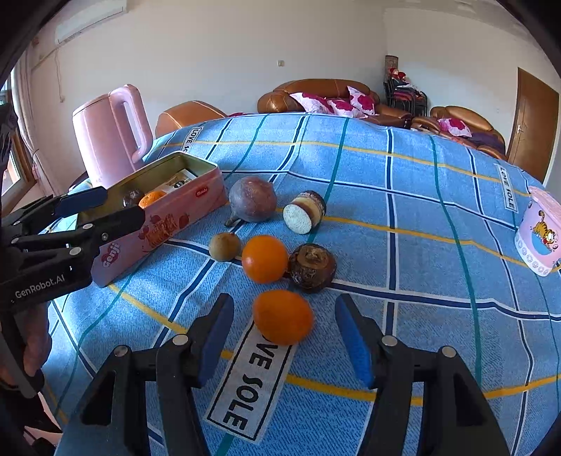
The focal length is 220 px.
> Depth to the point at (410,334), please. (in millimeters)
119
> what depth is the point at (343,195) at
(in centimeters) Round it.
25
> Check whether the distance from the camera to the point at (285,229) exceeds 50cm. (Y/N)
N
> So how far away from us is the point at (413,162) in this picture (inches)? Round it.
10
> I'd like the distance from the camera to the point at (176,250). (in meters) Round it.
0.20
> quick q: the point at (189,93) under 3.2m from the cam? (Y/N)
Y
